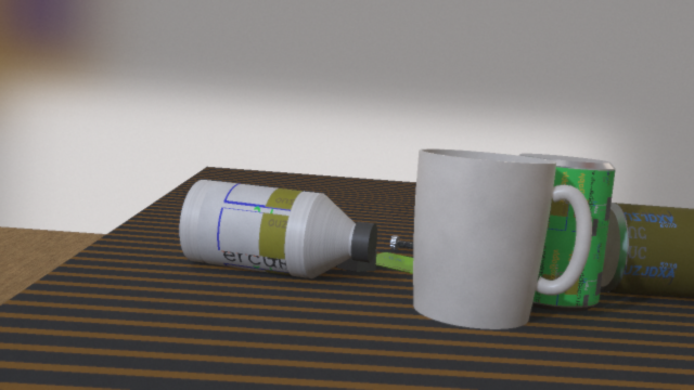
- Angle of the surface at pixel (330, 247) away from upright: 8 deg
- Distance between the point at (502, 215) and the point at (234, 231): 206 mm
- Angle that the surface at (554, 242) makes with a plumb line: 0 deg
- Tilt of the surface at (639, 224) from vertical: 42 deg
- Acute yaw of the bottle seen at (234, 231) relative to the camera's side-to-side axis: 16 deg
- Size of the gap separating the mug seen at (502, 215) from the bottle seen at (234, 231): 39 mm
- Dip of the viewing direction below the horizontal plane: 7 deg
